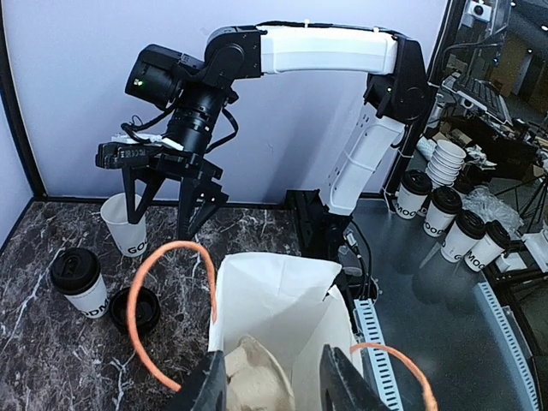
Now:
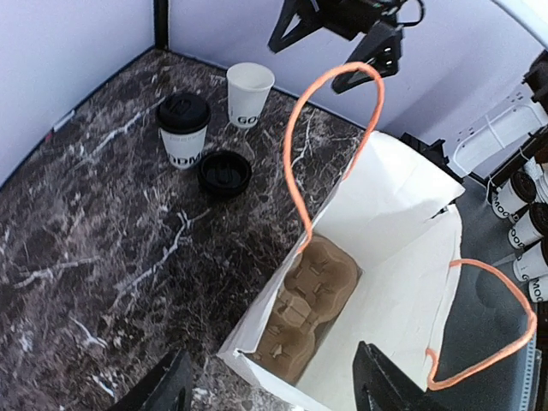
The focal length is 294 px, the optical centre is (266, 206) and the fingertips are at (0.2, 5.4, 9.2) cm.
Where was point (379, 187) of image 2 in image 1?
[260, 295]
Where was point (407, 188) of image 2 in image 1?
[285, 287]
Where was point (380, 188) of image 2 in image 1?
[261, 296]
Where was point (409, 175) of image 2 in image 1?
[281, 276]
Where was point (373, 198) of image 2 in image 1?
[260, 305]
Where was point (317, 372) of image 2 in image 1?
out of view
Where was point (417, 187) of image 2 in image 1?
[294, 282]
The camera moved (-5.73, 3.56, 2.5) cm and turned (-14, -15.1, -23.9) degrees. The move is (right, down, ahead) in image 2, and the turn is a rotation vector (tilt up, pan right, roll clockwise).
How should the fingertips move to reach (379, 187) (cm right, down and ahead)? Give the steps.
Match in image 1: (260, 295)
Lens distortion: too large to triangulate
Depth by eye ≈ 28.3 cm
Right of the camera ≈ 11.4 cm
Down from the camera ≈ -1.9 cm
Offset = (right, down, depth) - fingertips = (11.4, -1.9, 28.3) - (0.2, 5.4, 9.2) = (11.2, -7.3, 19.1) cm
Between the fingers? no
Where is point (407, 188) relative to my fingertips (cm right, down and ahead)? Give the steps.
Match in image 1: (285, 287)
Lens distortion: too large to triangulate
Depth by eye ≈ 26.7 cm
Right of the camera ≈ 13.8 cm
Down from the camera ≈ -1.7 cm
Offset = (right, down, depth) - fingertips = (13.8, -1.7, 26.7) - (0.2, 5.4, 9.2) = (13.6, -7.1, 17.5) cm
Between the fingers? no
